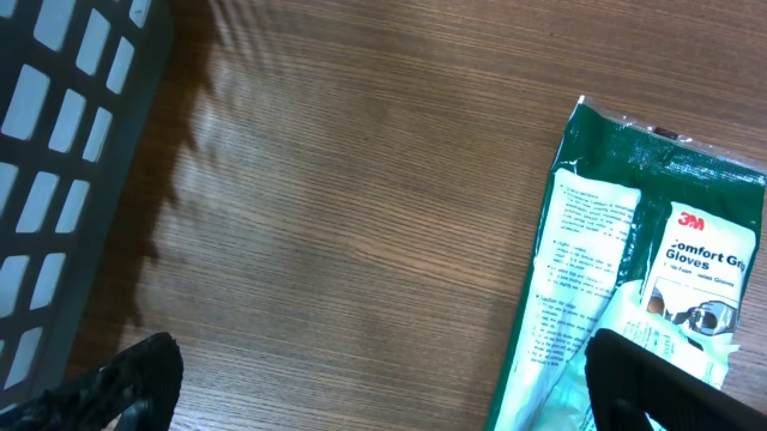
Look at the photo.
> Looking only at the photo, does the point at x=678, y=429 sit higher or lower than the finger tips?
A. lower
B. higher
A. lower
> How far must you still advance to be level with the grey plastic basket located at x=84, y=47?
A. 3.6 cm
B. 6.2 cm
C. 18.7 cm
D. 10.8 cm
D. 10.8 cm
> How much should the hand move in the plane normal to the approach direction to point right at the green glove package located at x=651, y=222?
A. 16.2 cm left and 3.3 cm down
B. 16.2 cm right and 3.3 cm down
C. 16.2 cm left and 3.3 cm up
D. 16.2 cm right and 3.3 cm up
B. 16.2 cm right and 3.3 cm down
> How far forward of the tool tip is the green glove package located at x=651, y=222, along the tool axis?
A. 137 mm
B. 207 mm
A. 137 mm
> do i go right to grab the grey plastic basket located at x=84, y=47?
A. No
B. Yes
A. No
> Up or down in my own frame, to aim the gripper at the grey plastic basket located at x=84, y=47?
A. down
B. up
B. up
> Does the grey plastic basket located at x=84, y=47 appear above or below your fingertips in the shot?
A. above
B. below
A. above
